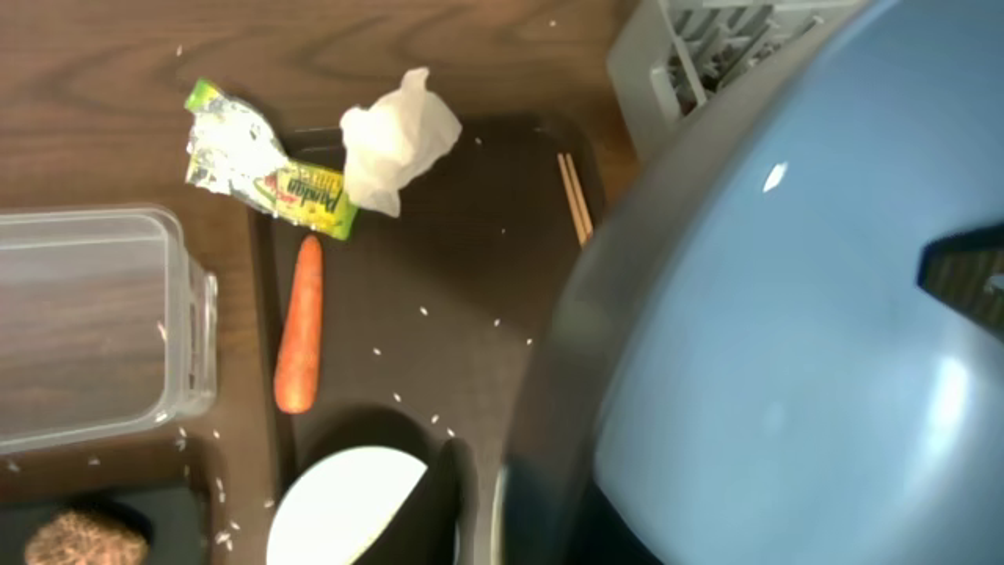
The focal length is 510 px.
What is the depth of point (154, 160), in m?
0.411
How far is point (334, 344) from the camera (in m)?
0.397
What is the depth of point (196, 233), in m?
0.402
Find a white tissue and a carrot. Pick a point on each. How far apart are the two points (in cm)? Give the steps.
White tissue: at (399, 134), depth ~ 42.9 cm
Carrot: at (298, 368), depth ~ 36.2 cm
Gap across the image ~ 19.5 cm
Depth gap = 42.9 - 36.2 = 6.7 cm
Total distance = sqrt(gap across the image**2 + depth gap**2) = sqrt(19.5**2 + 6.7**2) = 20.6 cm
